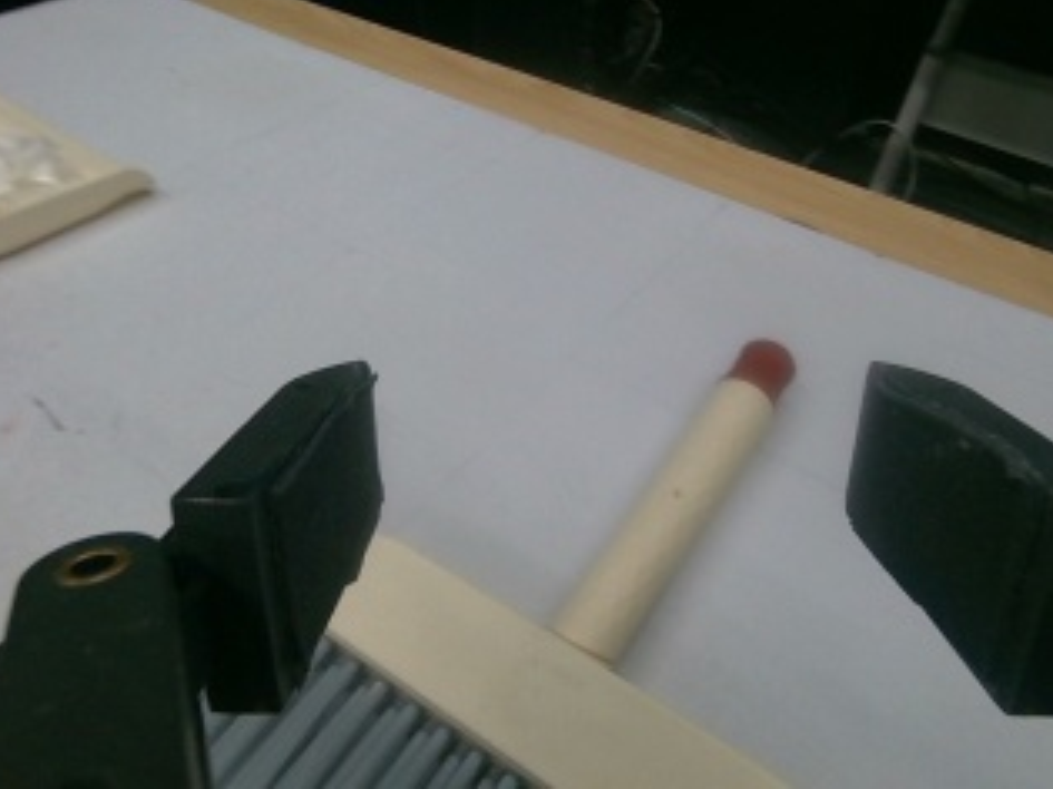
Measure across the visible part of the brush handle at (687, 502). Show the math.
Real span ≈ 2.2 cm
Endpoints: (652, 479), (711, 518)
Span in the image = √((711 − 652)² + (518 − 479)²) = 71 px
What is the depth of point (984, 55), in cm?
135.1
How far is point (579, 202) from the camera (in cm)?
37.0
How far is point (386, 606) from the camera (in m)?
0.185
